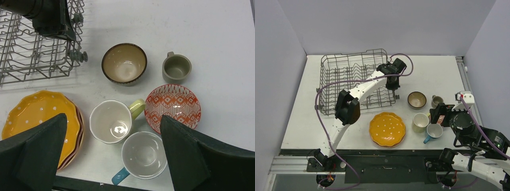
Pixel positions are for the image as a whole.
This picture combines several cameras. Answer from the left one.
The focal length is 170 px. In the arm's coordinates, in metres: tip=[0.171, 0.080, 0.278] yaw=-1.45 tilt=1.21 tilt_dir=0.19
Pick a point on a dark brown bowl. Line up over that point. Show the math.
Dark brown bowl: pixel (124, 63)
Going straight down, the gripper lands at: (130, 136)
Offset right in the picture ≈ -0.021 m
Offset up in the picture ≈ 0.204 m
Picture right, in the arm's axes = (cos(yaw), sin(yaw)) = (cos(-1.45), sin(-1.45)) = (0.121, -0.993)
Picture up, in the arm's axes = (-sin(yaw), cos(yaw)) = (0.993, 0.121)
Move = offset right * picture right + offset up * picture up = -0.021 * (0.121, -0.993) + 0.204 * (0.993, 0.121) = (0.200, 0.046) m
Target = tip + move = (0.171, 0.080) + (0.200, 0.046) = (0.371, 0.126) m
Distance to move = sqrt(0.200^2 + 0.046^2) = 0.205 m
Lined up to begin with (within 0.02 m)? 0.205 >= 0.02, so no
